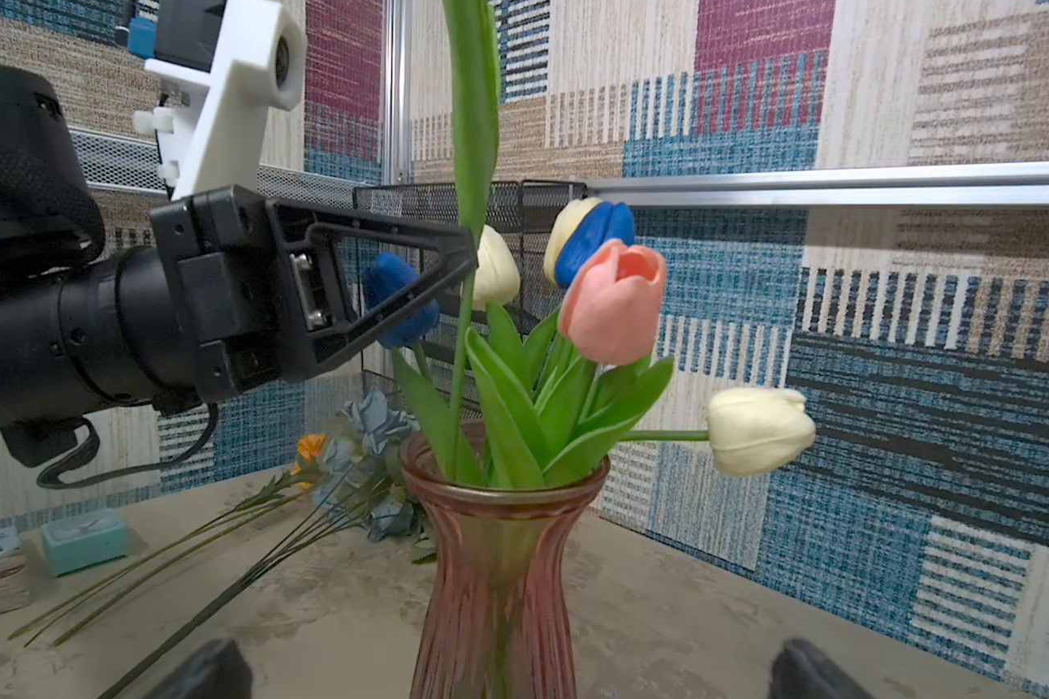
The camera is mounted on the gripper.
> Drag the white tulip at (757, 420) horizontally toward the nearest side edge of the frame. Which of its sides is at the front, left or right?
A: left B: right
B
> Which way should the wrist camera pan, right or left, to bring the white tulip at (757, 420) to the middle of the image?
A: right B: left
A
